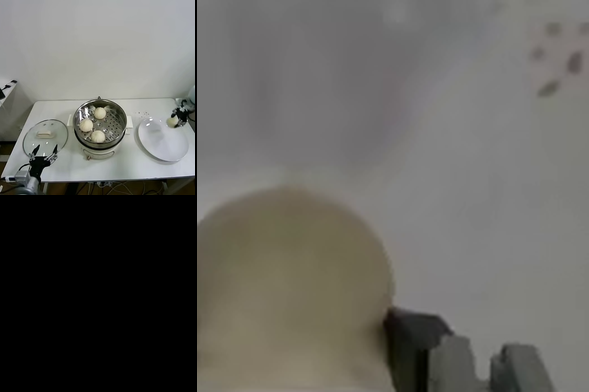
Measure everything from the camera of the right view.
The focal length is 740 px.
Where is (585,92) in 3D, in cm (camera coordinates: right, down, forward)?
(9.3, -5.2, 38.6)

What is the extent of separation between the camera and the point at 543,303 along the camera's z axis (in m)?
0.39

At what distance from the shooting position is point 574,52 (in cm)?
38.2

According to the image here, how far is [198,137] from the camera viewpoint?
0.32 metres

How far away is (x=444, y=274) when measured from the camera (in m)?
0.37

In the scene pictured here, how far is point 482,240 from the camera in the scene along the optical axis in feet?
1.23

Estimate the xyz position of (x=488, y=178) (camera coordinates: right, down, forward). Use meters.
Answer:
(0.044, -0.009, 0.373)

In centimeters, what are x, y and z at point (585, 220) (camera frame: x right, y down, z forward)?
(9.3, 1.1, 39.2)

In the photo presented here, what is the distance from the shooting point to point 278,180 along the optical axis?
0.34 meters

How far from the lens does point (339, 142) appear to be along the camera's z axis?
346mm

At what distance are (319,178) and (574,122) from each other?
132mm

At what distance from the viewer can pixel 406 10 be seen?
348mm

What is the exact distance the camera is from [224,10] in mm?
321
